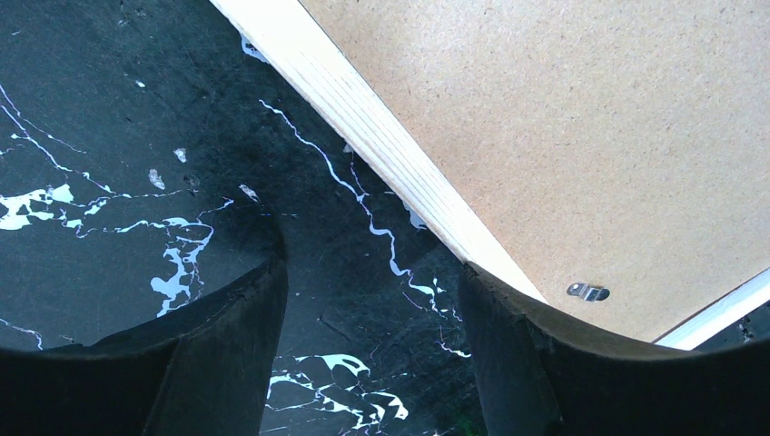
From the fingertips, how far forward (along the gripper axis) is the brown backing board at <581, 108>? Give it in cm. No need to be exact. 4 cm
The small metal clip at <589, 292> sideways from the fingers: how far? Give it in cm. No need to be exact. Right: 11 cm
Give the horizontal offset in the image from the fingertips to the brown backing board at <581, 108>. Give it in cm. No need to be exact. Right: 8 cm
